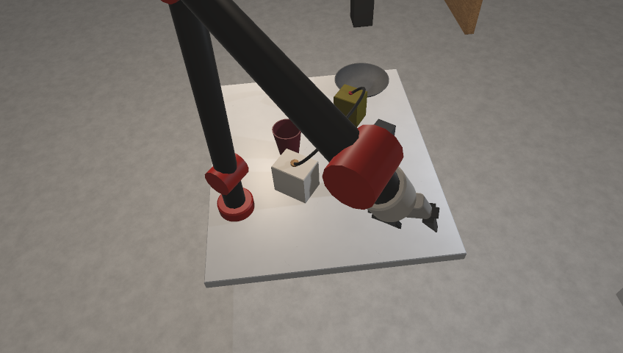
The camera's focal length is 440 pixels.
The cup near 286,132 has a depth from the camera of 1.3 m.
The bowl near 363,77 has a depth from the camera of 1.5 m.
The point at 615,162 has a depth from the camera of 2.4 m.
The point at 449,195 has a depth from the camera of 2.3 m.
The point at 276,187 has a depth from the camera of 1.2 m.
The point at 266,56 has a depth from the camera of 0.6 m.
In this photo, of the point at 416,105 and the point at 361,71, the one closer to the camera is the point at 361,71.
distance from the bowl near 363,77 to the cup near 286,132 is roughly 0.4 m
